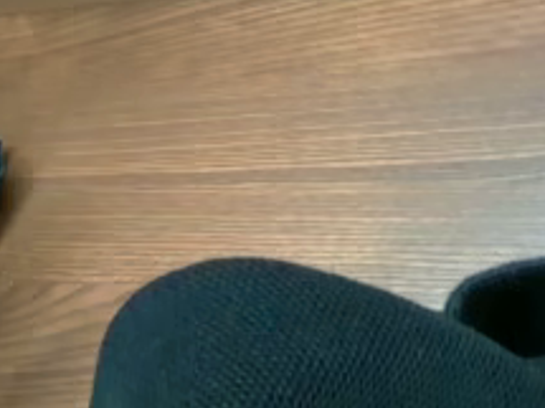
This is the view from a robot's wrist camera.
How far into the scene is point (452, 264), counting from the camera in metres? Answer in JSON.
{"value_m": 0.545}
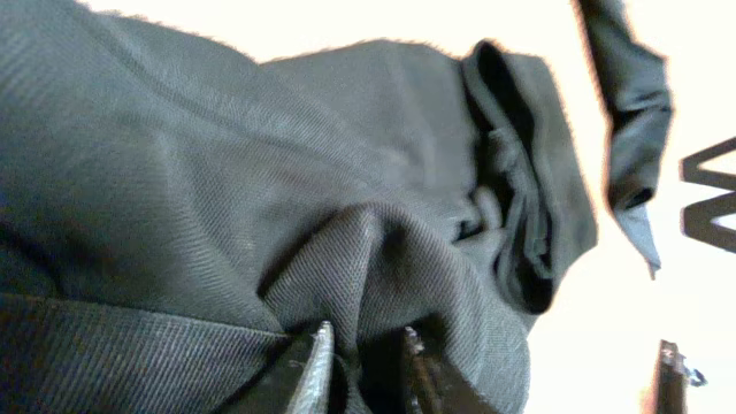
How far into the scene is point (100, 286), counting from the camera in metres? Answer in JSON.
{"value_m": 0.095}
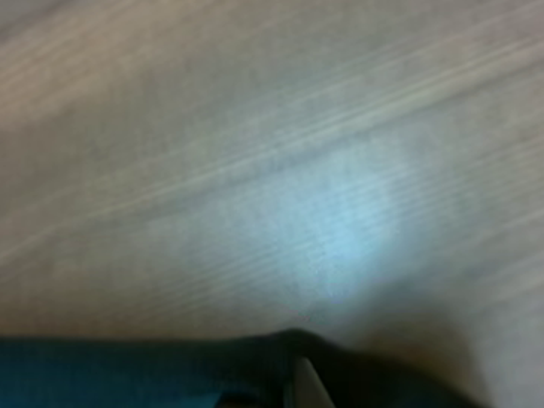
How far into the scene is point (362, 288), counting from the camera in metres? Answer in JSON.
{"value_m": 0.269}
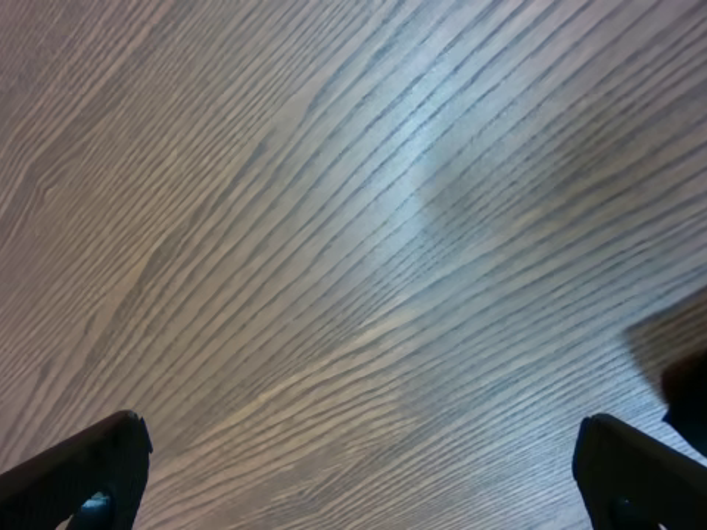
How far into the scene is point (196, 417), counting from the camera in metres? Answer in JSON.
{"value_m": 0.350}
